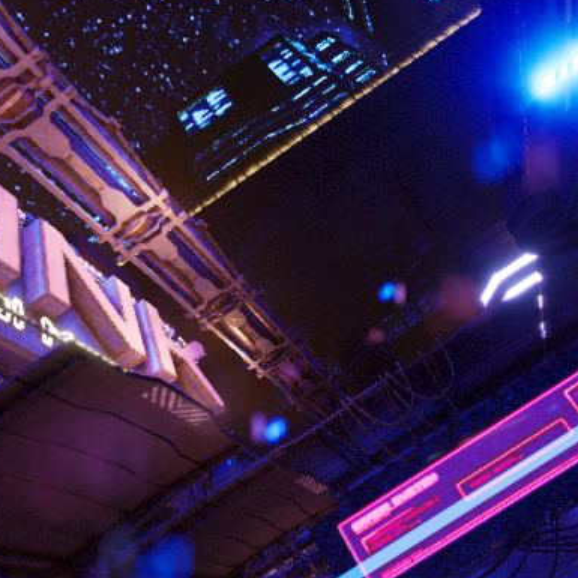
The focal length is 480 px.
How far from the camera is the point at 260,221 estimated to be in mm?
79483

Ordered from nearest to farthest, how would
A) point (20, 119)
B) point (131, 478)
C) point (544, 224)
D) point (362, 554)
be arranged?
1. point (131, 478)
2. point (20, 119)
3. point (362, 554)
4. point (544, 224)

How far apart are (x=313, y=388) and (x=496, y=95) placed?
3758 cm

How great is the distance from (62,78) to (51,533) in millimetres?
13508

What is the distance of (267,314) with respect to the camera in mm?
23088

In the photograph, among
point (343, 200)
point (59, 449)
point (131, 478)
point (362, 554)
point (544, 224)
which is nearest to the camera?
point (59, 449)

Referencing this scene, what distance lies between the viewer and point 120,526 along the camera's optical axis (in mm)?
9147

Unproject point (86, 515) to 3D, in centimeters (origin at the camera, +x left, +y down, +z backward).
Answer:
(358, 408, -853)

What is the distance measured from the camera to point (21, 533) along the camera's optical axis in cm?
808

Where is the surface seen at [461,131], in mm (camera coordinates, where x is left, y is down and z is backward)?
(-28809, -25418, -80485)

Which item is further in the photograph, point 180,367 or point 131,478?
point 180,367

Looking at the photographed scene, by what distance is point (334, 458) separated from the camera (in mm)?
17200

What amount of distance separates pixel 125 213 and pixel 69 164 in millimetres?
2206

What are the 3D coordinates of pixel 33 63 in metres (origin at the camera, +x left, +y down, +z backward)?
(6.54, -5.73, -14.28)

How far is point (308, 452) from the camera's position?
16.2 metres

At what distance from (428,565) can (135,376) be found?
47.2ft

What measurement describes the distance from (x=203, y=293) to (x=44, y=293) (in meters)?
9.15

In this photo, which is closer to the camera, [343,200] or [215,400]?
[215,400]

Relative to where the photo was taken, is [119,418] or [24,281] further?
[24,281]

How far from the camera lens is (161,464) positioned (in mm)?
8438

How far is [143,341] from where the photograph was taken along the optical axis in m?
15.8

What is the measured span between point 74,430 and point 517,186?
2496cm

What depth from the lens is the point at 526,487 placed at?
15671 mm
